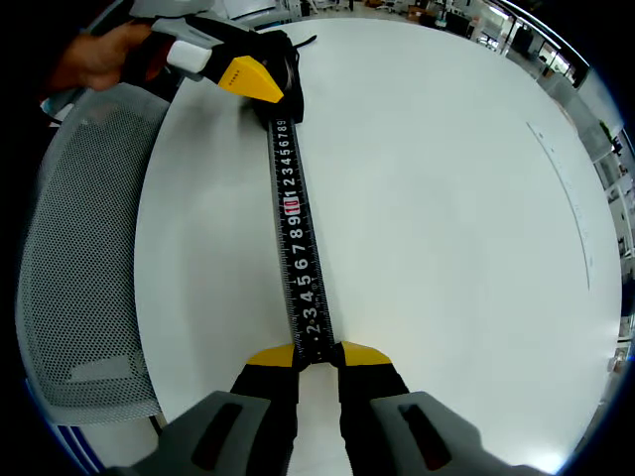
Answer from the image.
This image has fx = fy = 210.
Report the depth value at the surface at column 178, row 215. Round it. The depth is 0.16 metres.
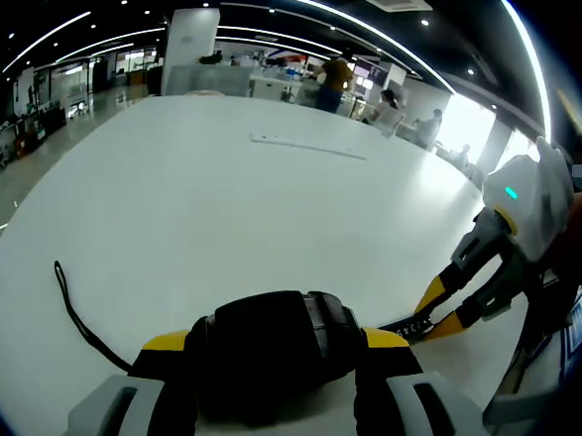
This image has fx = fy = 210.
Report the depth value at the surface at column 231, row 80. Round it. The depth is 0.91 metres.
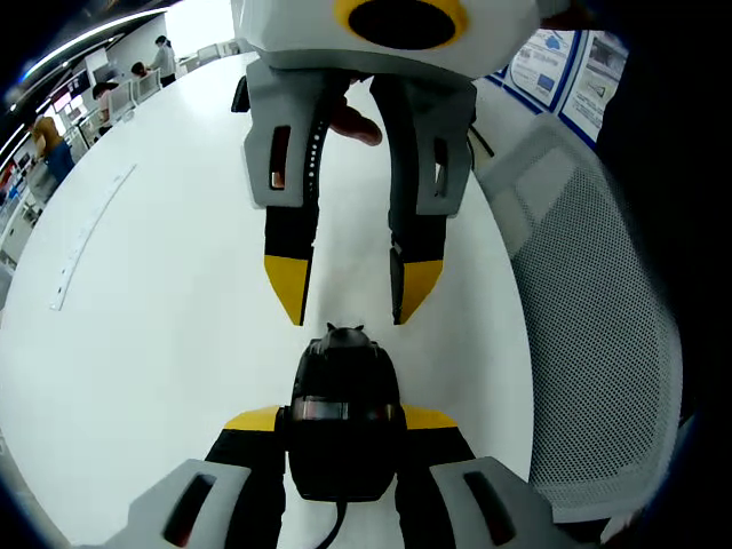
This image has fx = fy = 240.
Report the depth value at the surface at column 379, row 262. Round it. The depth is 0.21 metres.
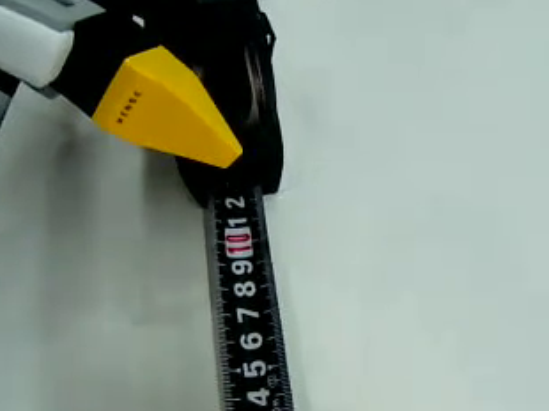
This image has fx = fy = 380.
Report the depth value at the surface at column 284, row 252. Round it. The depth is 0.15 metres.
